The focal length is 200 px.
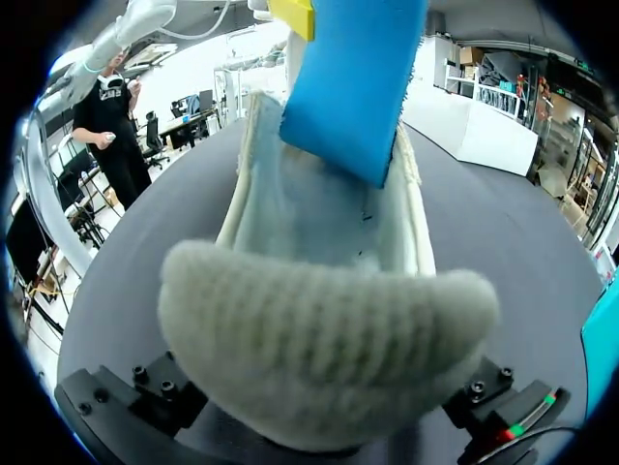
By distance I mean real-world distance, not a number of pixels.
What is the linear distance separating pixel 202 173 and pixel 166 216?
12.6 cm

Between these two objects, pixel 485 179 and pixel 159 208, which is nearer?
pixel 159 208

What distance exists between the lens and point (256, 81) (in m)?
3.134

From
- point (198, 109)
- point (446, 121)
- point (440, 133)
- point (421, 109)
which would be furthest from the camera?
point (198, 109)

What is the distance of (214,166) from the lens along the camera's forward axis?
13.16 inches

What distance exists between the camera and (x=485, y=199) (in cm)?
24.5

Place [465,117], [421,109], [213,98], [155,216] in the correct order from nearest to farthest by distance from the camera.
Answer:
[155,216] → [465,117] → [421,109] → [213,98]

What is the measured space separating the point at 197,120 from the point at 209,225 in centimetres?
193.8

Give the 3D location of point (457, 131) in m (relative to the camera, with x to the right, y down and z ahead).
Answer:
(0.289, -0.231, 0.324)

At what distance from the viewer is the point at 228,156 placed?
1.195 ft

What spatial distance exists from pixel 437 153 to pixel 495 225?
24.3cm

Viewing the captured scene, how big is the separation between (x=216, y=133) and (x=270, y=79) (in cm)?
393.3

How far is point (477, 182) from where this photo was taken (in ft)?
0.930

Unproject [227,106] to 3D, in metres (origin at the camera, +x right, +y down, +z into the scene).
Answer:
(-0.952, -1.307, 1.531)

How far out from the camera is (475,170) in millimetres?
323

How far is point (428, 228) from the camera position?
196 millimetres

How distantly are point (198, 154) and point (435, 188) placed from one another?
52.2cm

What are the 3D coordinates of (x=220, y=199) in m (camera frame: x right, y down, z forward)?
(-0.139, -0.053, 0.243)

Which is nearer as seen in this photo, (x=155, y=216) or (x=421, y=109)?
(x=155, y=216)

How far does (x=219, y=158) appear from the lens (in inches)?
14.26

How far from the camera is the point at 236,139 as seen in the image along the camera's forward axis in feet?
1.502

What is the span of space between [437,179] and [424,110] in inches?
12.91

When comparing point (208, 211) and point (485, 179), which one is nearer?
point (208, 211)
